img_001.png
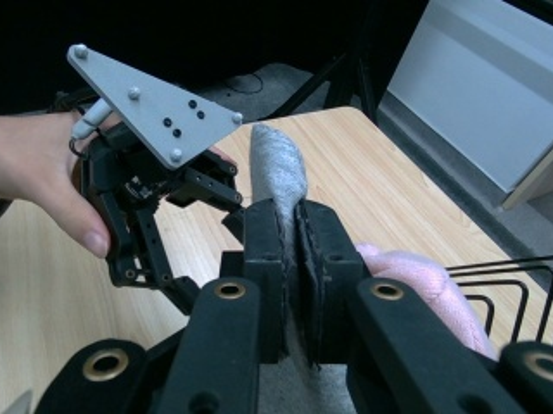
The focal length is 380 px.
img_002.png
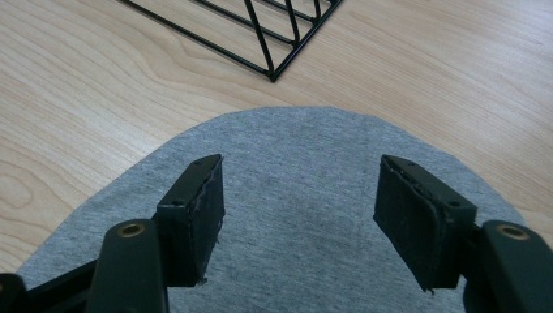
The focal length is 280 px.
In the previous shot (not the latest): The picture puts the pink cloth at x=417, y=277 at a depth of 8.0 inches.
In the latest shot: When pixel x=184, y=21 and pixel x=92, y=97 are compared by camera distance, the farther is pixel x=184, y=21.
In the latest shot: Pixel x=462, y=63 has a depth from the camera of 8.0 inches.
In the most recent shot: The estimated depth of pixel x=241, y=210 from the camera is 5.3 inches.
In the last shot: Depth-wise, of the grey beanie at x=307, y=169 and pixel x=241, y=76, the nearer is the grey beanie at x=307, y=169.
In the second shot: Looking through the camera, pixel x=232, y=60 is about 7.3 inches away.
